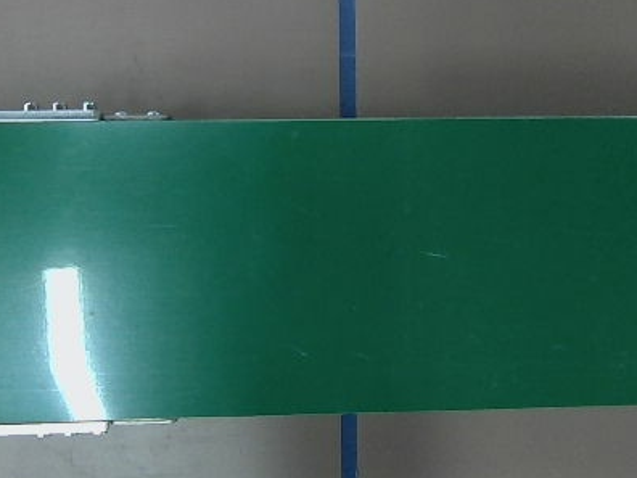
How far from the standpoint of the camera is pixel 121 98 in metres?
0.43

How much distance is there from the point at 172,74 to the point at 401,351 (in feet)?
0.67

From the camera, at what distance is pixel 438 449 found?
461 mm

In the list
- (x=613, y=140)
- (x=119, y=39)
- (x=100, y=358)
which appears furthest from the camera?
(x=119, y=39)

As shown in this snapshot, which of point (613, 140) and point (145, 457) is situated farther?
point (145, 457)

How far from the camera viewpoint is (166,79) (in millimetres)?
432

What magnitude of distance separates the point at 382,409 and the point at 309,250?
0.299 ft

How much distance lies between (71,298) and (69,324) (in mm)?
13

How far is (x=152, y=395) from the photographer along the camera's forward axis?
0.37m

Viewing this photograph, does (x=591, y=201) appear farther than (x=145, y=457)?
No

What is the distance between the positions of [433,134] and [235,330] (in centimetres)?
14.2

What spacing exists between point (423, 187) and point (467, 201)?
0.079 ft

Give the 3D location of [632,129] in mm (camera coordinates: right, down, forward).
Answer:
(163, -57, 399)

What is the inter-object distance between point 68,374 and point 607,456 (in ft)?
1.09

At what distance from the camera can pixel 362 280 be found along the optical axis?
1.264ft

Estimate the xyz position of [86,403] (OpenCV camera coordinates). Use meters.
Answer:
(-0.117, 0.083, 0.367)

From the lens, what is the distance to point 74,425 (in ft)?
1.20

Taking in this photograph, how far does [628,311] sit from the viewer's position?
1.322 feet

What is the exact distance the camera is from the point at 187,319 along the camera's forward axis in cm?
37.4

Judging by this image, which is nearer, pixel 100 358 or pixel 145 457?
pixel 100 358

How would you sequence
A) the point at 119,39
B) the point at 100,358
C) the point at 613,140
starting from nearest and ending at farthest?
the point at 100,358
the point at 613,140
the point at 119,39

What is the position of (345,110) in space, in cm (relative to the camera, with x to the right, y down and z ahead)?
(1.5, -7.6, 44.3)

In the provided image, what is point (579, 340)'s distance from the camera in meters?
0.40
